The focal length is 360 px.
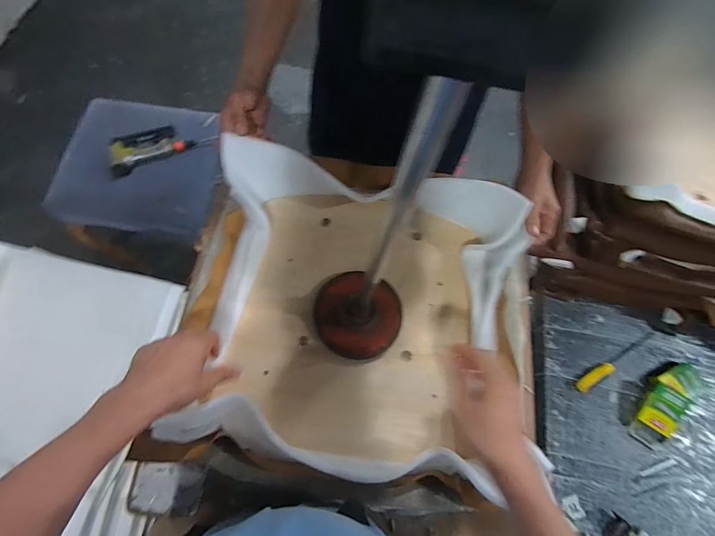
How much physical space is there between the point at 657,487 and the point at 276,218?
108.3cm

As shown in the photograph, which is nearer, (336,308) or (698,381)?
(336,308)

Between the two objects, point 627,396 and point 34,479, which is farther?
point 627,396

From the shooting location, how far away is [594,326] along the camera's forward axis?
3.192 ft

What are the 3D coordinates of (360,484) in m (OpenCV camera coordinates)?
(0.004, 0.286, 0.472)

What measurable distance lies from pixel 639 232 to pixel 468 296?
0.459 metres

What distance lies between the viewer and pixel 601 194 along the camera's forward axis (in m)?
0.840

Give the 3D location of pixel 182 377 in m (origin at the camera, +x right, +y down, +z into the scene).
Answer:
(-0.210, 0.132, 0.431)

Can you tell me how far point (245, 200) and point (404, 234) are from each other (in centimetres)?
28.7

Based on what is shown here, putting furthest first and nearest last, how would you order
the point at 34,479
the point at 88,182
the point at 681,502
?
the point at 88,182
the point at 681,502
the point at 34,479

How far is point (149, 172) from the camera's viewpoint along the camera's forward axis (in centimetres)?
109.2

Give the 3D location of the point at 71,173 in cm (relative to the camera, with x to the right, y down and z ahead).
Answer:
(-82.5, -27.2, 103.3)

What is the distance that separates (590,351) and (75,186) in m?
1.515

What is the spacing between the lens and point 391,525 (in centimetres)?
53.8

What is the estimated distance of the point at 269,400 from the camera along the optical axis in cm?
54.9

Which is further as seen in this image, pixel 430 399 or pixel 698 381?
pixel 698 381

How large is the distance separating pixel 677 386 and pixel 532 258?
47.9 centimetres

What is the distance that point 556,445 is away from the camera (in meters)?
0.871

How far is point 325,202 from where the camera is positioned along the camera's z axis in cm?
68.7

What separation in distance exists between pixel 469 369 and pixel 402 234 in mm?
287

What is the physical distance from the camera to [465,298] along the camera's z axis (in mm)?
629

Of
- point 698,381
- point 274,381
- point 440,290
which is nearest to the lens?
point 274,381

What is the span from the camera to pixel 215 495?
1.753 ft
